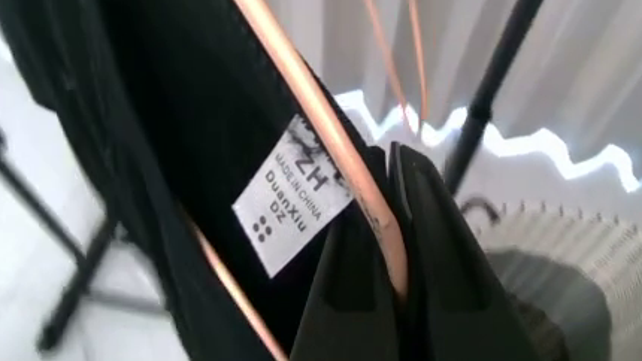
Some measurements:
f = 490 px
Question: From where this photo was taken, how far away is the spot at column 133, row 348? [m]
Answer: 1.056 m

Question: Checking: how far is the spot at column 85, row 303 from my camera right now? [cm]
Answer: 110.2 cm

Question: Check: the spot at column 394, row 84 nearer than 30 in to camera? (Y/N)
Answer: N

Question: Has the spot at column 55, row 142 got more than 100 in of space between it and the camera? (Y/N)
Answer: N

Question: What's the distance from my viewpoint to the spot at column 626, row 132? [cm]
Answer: 121.5 cm

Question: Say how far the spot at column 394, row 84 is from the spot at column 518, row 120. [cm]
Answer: 35.4 cm

